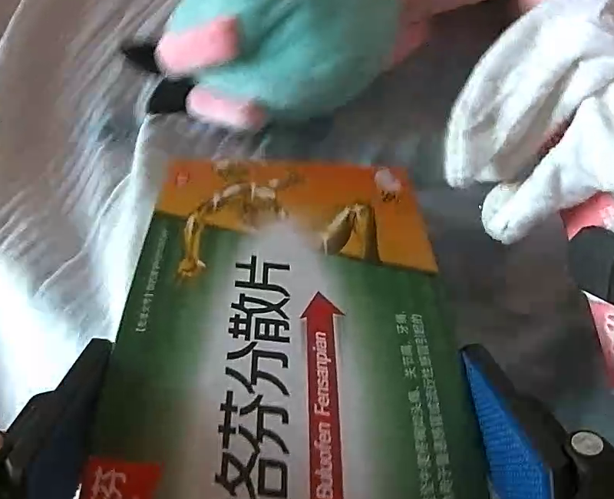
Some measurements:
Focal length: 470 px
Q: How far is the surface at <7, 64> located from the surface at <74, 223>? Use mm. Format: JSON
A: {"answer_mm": 146}
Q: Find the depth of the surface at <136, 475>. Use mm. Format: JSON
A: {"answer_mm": 77}
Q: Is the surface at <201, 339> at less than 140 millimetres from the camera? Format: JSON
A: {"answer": true}
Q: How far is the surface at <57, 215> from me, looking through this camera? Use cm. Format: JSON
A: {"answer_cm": 21.1}
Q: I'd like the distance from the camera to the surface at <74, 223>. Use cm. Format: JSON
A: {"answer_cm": 21.0}
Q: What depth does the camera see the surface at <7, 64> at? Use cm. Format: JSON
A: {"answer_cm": 25.2}
